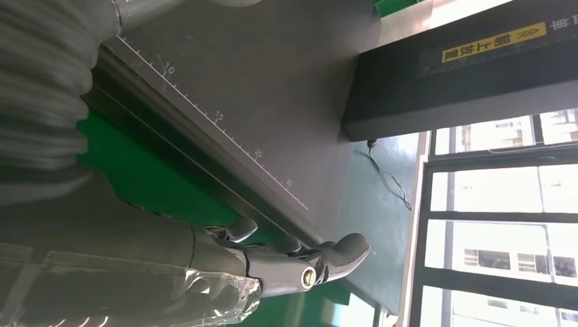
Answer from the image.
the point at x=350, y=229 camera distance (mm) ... 447
